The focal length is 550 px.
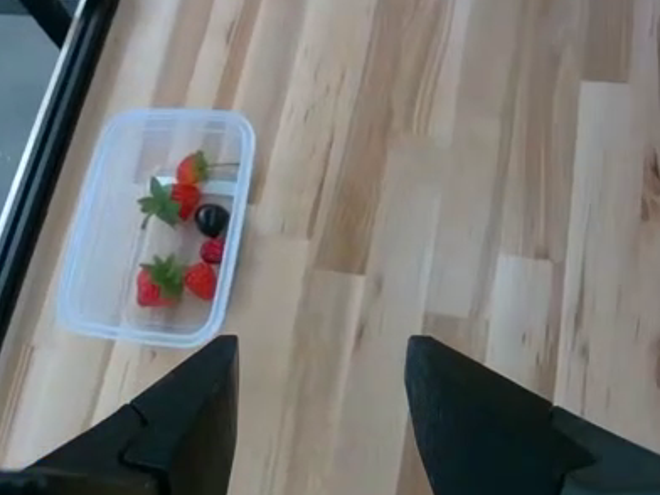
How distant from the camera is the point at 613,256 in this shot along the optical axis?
0.386 metres

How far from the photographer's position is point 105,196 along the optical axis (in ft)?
1.462

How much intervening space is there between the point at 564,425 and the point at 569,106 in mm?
409

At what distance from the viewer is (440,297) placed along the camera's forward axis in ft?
1.268

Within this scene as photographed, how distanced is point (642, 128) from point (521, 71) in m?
0.097

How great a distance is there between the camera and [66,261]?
425 millimetres

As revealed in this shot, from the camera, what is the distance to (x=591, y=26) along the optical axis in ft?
1.488

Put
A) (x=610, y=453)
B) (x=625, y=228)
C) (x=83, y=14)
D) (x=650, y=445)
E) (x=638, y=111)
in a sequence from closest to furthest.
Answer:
(x=610, y=453) < (x=650, y=445) < (x=625, y=228) < (x=638, y=111) < (x=83, y=14)

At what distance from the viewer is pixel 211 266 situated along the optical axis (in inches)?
16.33

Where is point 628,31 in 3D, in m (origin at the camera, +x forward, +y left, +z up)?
(0.448, -0.230, 0.167)

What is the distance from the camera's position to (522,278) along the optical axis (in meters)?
0.386

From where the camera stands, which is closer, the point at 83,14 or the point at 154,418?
the point at 154,418

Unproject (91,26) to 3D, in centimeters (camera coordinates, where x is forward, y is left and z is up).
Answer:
(49.7, 22.3, 20.7)

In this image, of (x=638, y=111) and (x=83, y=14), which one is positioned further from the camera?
(x=83, y=14)

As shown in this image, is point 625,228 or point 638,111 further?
point 638,111

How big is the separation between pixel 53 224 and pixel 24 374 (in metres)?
0.125

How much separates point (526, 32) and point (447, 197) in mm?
160

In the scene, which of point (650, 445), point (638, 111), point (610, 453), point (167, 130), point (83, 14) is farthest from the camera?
point (83, 14)

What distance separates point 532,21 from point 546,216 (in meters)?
0.172

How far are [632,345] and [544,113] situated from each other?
0.592 ft

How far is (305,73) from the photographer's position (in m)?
0.470

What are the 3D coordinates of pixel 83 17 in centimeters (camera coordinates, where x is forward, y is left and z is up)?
(49.8, 23.2, 21.5)

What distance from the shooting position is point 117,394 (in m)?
0.385
